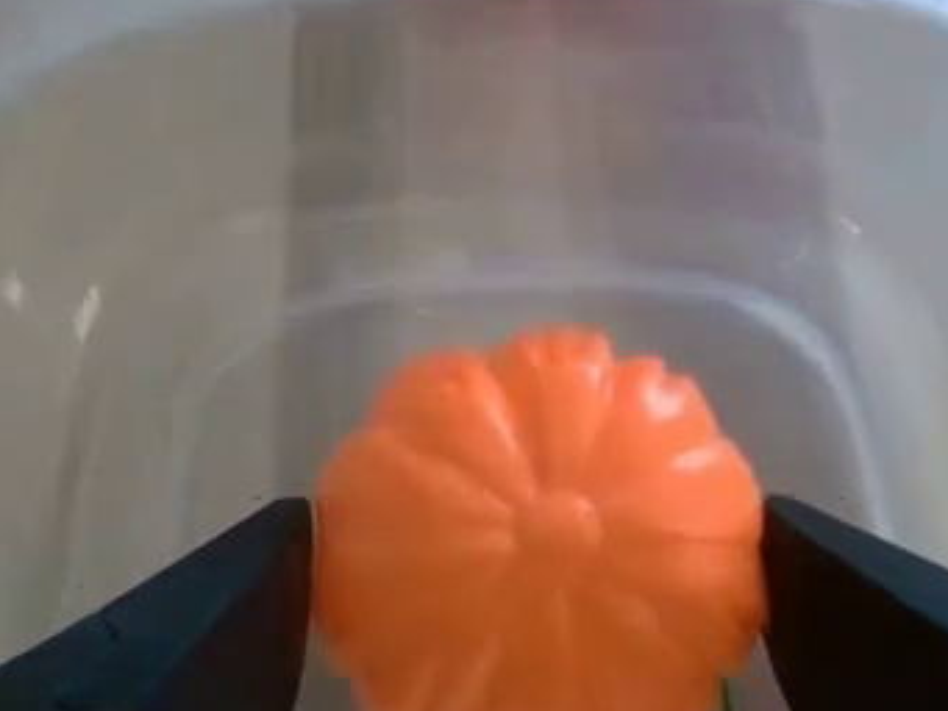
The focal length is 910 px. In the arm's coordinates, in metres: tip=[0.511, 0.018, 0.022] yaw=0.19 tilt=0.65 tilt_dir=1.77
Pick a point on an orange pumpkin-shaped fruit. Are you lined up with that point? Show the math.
Orange pumpkin-shaped fruit: at (540, 559)
Spot straight below the gripper: (543, 537)
Error right in the image ≈ -0.002 m
Error up in the image ≈ -0.005 m
Image right, in the arm's axes = (cos(yaw), sin(yaw)) = (cos(0.19), sin(0.19)) = (0.982, 0.189)
Image up, in the arm's axes = (-sin(yaw), cos(yaw)) = (-0.189, 0.982)
Move = error right * image right + error up * image up = -0.002 * (0.982, 0.189) + (-0.005) * (-0.189, 0.982) = (-0.001, -0.005) m
Goal = tip + move = (0.511, 0.018) + (-0.001, -0.005) = (0.510, 0.013) m
Distance to move = sqrt((-0.001)^2 + (-0.005)^2) = 0.005 m
Lined up (within 0.02 m)? 0.005 < 0.02, so yes
